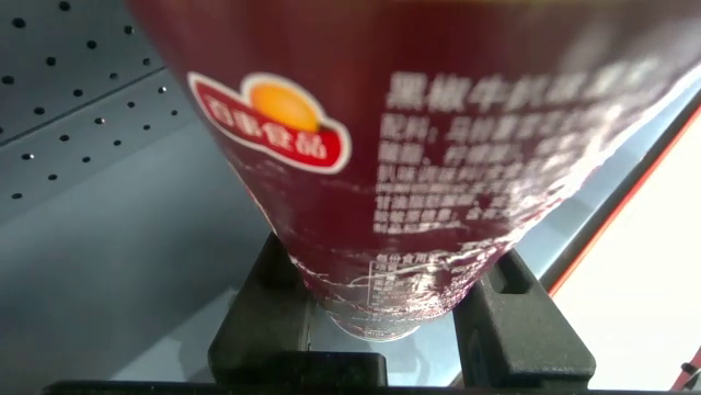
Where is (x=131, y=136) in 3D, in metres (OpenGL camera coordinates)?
(-0.174, 0.051, -0.284)

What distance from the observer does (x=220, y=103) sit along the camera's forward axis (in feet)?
0.133

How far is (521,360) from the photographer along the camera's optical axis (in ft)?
0.213

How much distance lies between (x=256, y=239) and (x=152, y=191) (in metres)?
0.092

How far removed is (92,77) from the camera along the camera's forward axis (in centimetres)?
24.1

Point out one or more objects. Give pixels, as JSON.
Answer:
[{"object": "can", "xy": [416, 143]}]

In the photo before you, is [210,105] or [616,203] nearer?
[210,105]

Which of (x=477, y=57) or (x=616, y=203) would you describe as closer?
(x=477, y=57)

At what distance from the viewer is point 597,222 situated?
280 millimetres

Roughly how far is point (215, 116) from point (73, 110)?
27.3cm

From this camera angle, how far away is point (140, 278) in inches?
9.26

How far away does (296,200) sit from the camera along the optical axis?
0.164ft

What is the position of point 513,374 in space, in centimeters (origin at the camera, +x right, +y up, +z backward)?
(2.9, -3.1, -6.4)

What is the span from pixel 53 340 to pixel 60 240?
0.068 meters

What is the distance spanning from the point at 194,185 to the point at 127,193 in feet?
0.161

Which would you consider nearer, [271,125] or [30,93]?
[271,125]

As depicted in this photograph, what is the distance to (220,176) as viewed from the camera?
281 millimetres

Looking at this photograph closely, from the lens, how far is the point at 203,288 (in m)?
0.235
